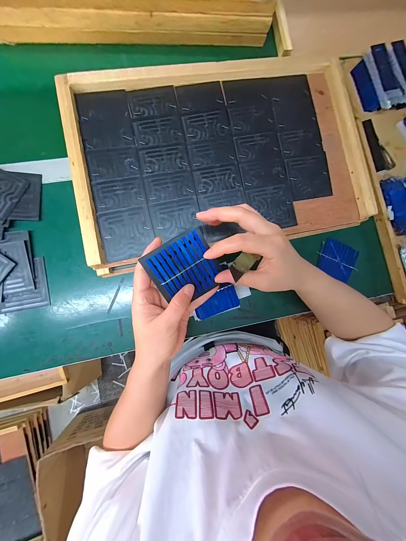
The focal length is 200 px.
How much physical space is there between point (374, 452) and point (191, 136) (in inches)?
18.08

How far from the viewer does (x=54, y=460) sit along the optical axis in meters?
0.705

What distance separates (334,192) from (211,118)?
0.820ft

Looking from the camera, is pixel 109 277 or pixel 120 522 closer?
pixel 120 522

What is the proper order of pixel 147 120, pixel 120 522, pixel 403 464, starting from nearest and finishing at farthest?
pixel 403 464 → pixel 120 522 → pixel 147 120

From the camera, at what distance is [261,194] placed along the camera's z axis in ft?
1.102

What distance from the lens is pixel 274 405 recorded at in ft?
0.835

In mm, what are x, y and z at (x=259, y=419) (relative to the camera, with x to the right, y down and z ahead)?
(71, 188, 248)

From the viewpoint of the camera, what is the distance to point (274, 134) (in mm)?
342

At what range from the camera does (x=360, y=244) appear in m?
0.371

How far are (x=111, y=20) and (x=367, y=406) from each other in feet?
2.232

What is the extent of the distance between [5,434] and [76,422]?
0.900ft

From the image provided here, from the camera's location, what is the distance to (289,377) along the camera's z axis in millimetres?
268

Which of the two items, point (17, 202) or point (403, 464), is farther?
point (17, 202)

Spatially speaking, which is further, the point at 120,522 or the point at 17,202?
the point at 17,202

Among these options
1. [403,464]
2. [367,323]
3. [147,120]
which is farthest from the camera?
[147,120]

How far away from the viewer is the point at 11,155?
332mm

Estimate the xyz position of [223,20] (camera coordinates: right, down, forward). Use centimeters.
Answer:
(3.6, -44.4, 35.1)

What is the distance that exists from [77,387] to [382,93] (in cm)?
124.4

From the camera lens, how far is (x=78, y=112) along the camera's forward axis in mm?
315

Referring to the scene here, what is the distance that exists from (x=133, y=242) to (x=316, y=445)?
13.25 inches

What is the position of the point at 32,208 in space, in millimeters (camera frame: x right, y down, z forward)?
(-277, -102, 321)

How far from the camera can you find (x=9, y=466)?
2.665ft
